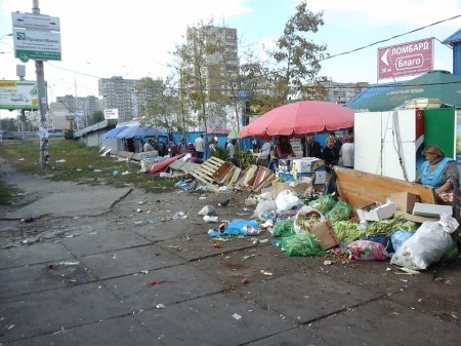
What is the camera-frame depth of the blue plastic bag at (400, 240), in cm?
567.6
